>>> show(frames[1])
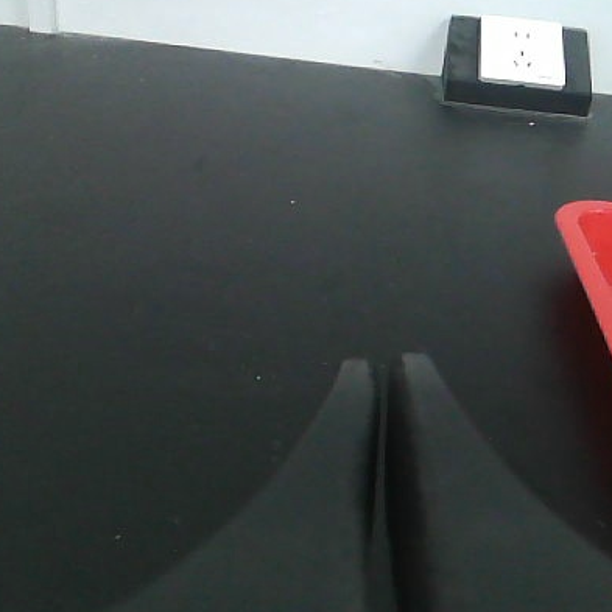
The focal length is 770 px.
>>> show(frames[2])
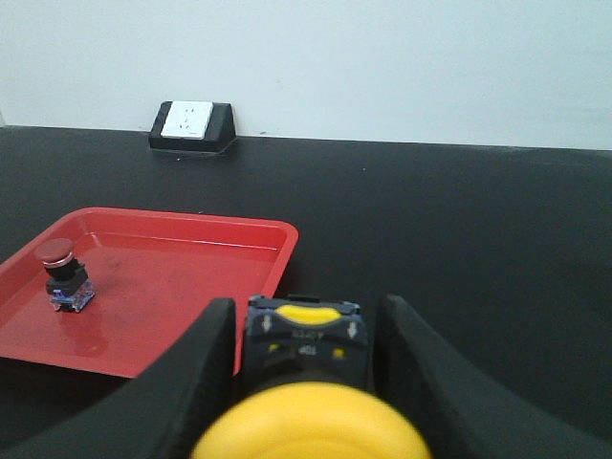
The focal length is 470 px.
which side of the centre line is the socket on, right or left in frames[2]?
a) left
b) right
a)

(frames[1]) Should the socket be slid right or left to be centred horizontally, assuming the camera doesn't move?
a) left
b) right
a)

